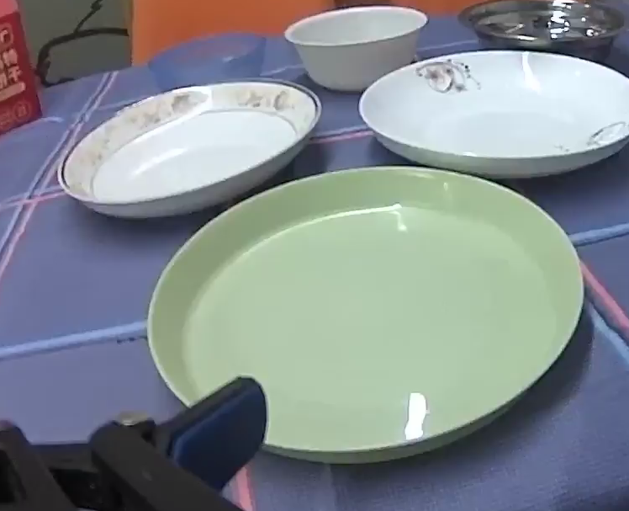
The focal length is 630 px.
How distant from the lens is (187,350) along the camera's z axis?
0.843 feet

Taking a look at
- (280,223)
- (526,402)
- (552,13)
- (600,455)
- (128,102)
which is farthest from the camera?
(128,102)

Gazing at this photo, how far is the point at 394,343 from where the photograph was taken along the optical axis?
24.4 centimetres

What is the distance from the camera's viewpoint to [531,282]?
0.830 feet

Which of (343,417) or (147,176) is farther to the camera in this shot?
(147,176)

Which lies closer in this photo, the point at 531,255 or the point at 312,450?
the point at 312,450

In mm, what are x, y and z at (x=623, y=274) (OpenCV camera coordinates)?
(134, 9, 251)

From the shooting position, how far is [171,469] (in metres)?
0.086

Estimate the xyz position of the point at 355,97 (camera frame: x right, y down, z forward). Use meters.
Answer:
(0.029, -0.119, 0.466)

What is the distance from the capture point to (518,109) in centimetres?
40.1

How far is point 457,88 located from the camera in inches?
16.79

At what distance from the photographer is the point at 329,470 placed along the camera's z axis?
20.0cm

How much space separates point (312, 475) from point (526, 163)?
18.5 centimetres

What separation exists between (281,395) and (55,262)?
181 mm

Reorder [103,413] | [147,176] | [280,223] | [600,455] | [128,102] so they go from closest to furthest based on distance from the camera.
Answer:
[600,455]
[103,413]
[280,223]
[147,176]
[128,102]

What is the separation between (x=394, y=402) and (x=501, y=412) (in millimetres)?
40

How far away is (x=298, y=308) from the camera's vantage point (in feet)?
0.891

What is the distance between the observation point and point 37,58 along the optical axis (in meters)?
1.521

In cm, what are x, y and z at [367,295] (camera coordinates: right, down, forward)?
(2.3, 1.7, 27.0)

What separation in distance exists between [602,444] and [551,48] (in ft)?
1.070

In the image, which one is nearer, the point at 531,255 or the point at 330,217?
the point at 531,255

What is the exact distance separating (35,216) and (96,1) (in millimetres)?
1293

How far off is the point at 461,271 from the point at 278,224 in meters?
0.098
